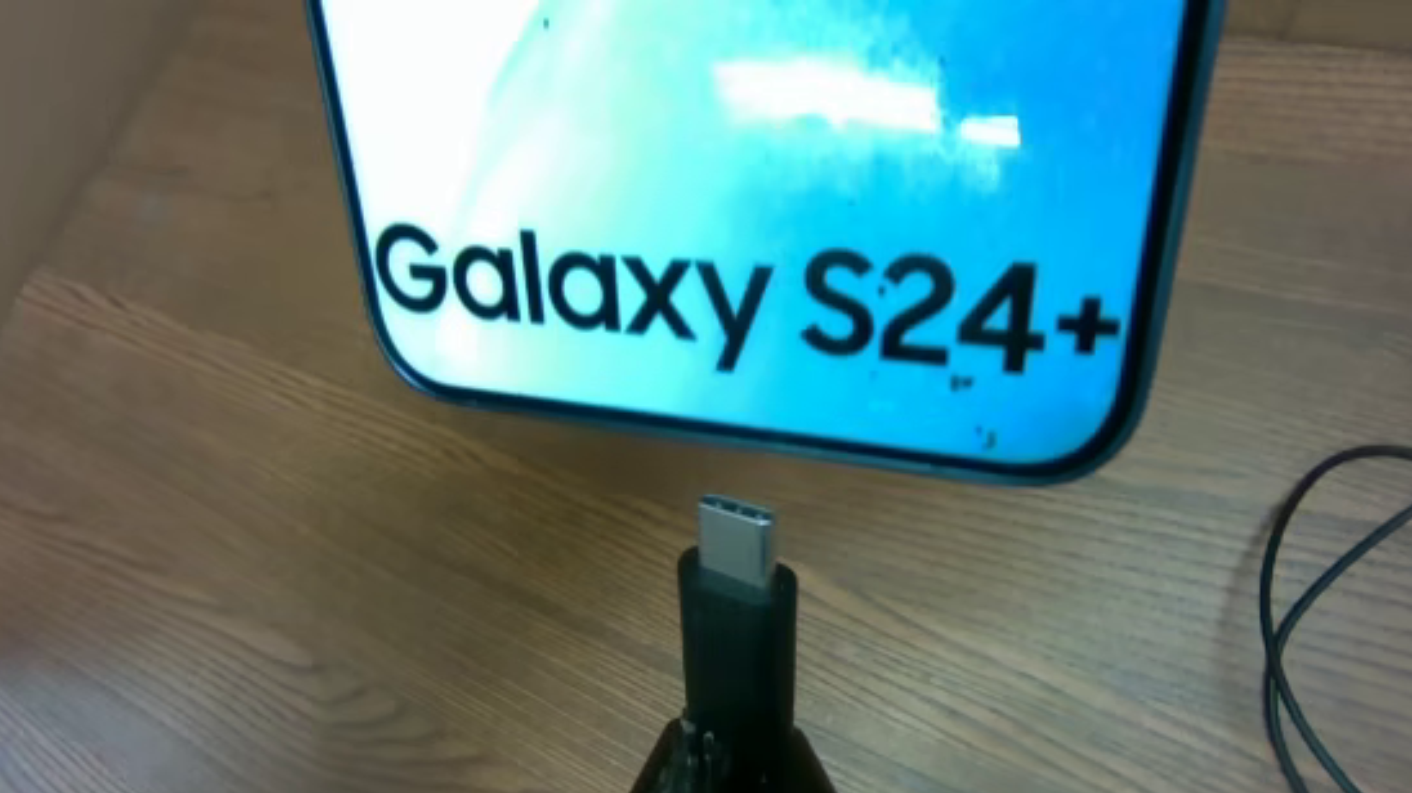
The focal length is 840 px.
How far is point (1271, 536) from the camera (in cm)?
38.9
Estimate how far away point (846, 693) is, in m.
0.42
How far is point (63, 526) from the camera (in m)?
0.61
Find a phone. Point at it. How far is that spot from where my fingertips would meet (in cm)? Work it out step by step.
Where the fingertips would meet: pixel (756, 767), depth ≈ 9.5 cm
Phone: pixel (761, 222), depth ≈ 6.8 cm
Ahead = object depth - fingertip depth = 6.8 - 9.5 = -2.7 cm
Right of the fingertips ≈ 0.0 cm
Down from the fingertips ≈ -5.4 cm
Straight-line distance = sqrt(ahead^2 + right^2 + down^2) = sqrt((-2.7)^2 + 0.0^2 + (-5.4)^2) = 6.0 cm
